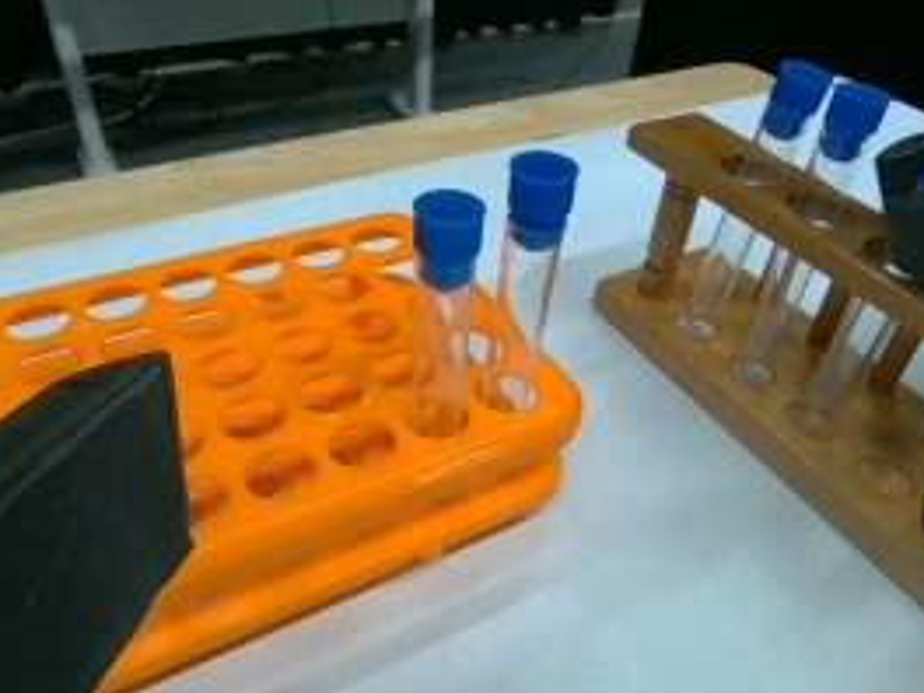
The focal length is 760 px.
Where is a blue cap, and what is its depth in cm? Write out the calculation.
Location: (449, 208)
Edges: (449, 190), (449, 288)
Apparent span = 288 - 190 = 98 px
Physical span ≈ 2.2 cm
Depth = focal length · physical span / apparent span = 760 · 2.2 / 98 = 17.1 cm
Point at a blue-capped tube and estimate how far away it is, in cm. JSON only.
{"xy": [540, 169], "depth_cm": 18.0}
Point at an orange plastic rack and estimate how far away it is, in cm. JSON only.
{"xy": [337, 498], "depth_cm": 18.8}
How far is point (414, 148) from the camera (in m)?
0.487
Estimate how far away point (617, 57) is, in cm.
242.6
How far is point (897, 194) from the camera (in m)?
0.219
